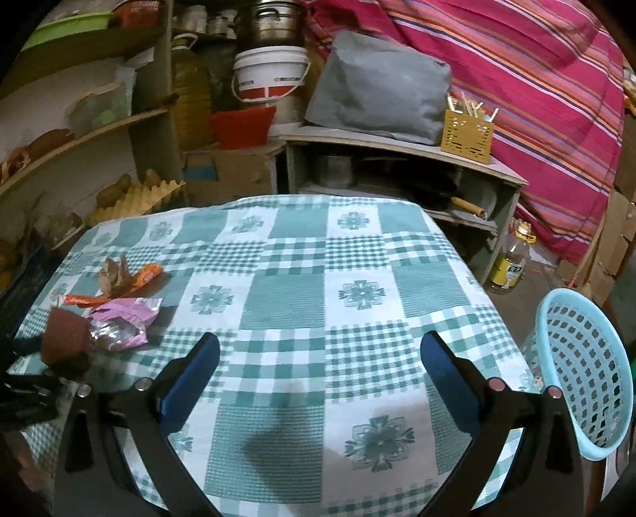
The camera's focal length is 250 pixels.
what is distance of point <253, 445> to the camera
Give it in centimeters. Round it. 13 cm
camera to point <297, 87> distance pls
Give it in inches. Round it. 30 in
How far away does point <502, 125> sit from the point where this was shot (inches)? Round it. 27 in
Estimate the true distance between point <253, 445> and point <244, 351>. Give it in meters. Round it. 0.08 m
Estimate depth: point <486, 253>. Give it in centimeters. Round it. 73 cm
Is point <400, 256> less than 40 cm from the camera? Yes
